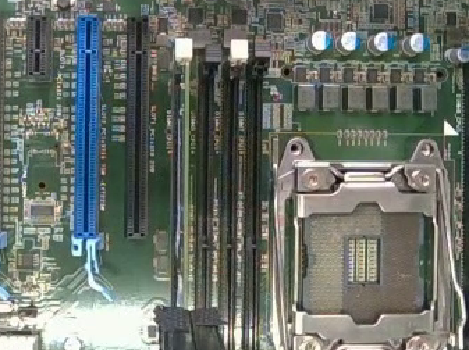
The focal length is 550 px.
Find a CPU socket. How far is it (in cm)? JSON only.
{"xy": [365, 281], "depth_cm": 23.2}
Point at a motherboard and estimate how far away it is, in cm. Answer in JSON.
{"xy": [294, 129], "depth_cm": 23.5}
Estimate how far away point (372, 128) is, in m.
0.23
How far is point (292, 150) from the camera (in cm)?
23.6
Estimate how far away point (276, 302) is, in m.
0.23
